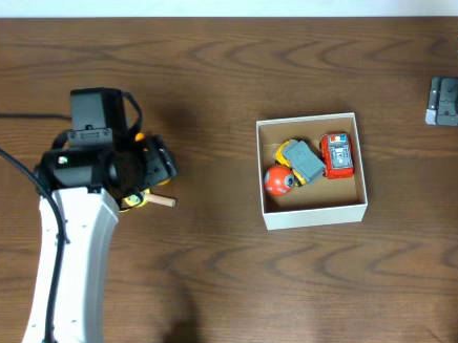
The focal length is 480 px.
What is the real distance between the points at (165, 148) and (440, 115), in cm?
39.6
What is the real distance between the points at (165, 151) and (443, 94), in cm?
40.4
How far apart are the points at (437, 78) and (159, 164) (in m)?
0.41
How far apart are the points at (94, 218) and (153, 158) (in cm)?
22.2
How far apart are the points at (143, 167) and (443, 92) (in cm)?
42.8
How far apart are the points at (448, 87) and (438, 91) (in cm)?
2.3
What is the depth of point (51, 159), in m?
0.49
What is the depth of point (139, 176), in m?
0.63
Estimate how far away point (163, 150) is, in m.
0.69
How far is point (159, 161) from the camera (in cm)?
67.5
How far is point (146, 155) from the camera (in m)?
0.67
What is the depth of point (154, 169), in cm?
67.5
